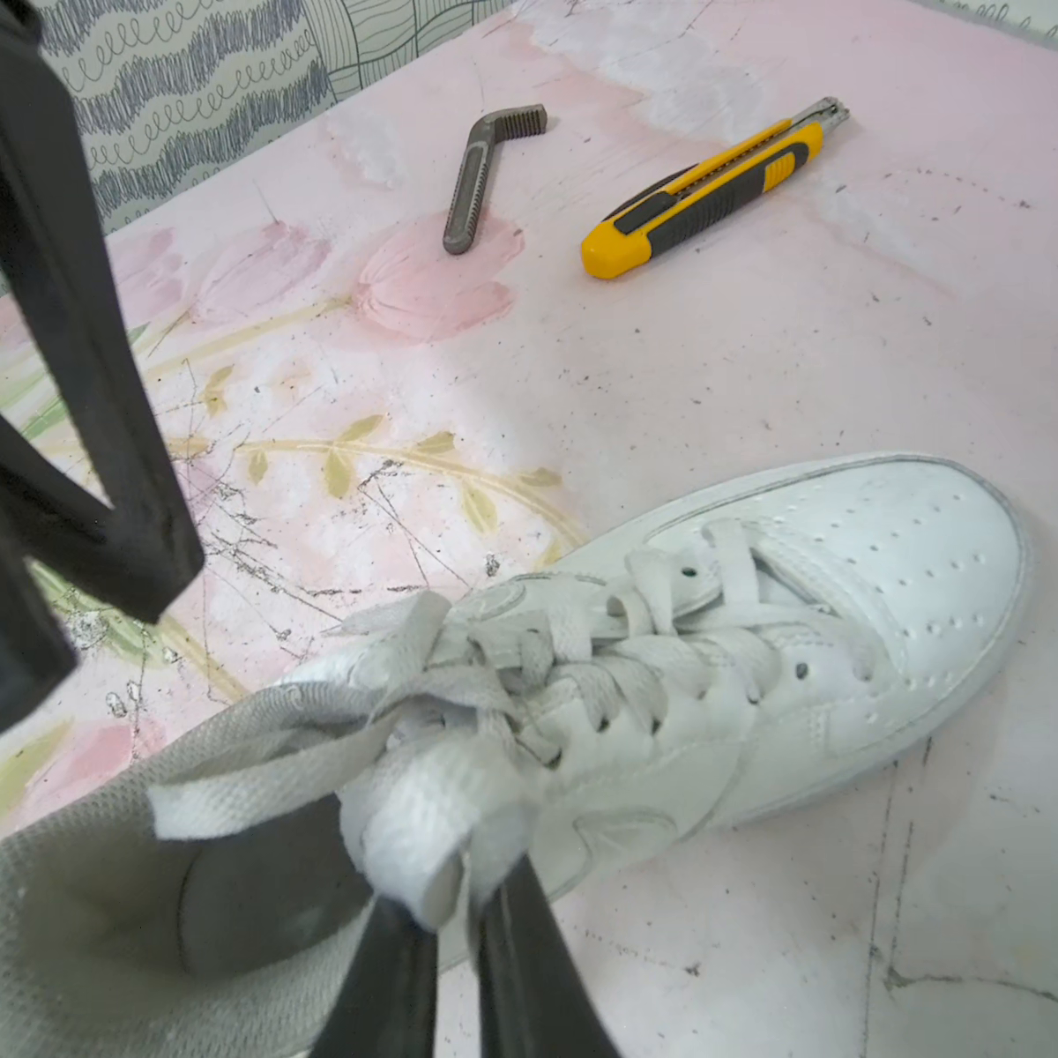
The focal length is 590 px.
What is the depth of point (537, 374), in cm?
29.8
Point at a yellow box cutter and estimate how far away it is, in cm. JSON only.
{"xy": [696, 196], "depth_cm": 30.2}
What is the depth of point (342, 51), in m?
0.518
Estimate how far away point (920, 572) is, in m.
0.154
